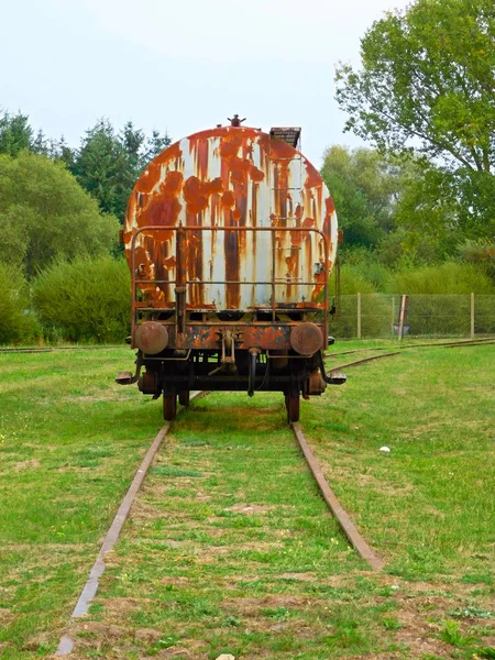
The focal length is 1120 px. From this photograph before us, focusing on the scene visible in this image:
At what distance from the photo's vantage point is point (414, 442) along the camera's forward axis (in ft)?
43.4

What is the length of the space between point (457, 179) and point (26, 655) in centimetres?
4038

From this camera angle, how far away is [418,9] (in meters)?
44.2

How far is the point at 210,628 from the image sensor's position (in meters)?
5.44

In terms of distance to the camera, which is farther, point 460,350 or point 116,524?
point 460,350

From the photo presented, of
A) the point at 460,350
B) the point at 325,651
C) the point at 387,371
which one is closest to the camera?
the point at 325,651

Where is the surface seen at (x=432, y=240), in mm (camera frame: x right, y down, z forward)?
(7487, -3621, 45438)

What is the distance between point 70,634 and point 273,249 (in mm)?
8107

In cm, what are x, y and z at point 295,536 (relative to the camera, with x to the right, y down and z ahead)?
(32, 140, 764)

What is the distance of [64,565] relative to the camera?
671cm

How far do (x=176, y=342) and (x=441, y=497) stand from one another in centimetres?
443

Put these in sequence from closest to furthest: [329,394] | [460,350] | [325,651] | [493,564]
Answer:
1. [325,651]
2. [493,564]
3. [329,394]
4. [460,350]

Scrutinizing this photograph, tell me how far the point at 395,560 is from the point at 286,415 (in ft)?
27.9

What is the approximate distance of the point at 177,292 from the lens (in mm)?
12820

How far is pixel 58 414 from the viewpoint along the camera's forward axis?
52.3 ft

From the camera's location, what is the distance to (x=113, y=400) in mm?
18125

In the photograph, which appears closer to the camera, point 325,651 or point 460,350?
point 325,651

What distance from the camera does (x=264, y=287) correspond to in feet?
44.7

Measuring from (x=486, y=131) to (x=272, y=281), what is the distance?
26.8 metres

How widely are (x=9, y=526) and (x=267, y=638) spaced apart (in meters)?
3.20

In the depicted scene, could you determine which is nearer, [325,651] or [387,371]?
[325,651]

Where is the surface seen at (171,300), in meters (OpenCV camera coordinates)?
(-0.92, -0.35, 13.49)

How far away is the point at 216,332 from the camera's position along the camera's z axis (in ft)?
42.3
